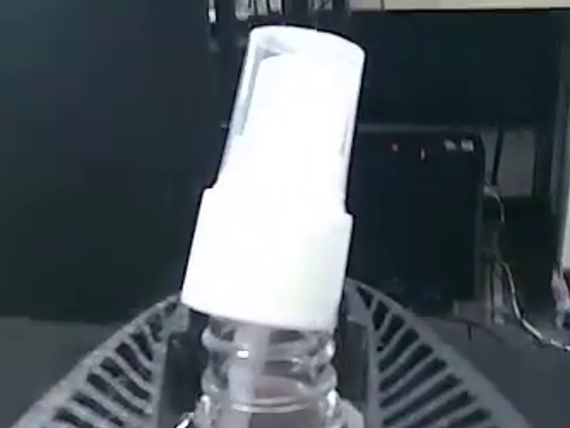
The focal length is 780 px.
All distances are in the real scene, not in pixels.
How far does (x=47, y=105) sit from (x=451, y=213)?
1.05m

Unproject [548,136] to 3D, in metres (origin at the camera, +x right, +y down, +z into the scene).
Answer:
(0.544, -0.160, 1.577)

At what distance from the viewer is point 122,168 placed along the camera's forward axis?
0.65 meters

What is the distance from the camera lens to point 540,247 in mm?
1688

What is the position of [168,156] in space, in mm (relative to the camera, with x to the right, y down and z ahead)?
(-95, -47, 638)

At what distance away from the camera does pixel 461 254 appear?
5.138 ft

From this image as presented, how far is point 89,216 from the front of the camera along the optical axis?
669 mm

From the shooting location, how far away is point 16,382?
35.2cm

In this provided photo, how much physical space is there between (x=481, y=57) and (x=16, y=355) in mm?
1320

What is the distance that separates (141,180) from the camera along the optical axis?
0.65m

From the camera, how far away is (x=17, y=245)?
690mm

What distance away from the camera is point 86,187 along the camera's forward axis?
0.66 metres

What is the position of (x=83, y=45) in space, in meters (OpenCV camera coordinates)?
(-0.156, -0.131, 0.604)

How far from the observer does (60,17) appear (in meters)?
0.60

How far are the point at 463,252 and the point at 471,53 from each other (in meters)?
0.40
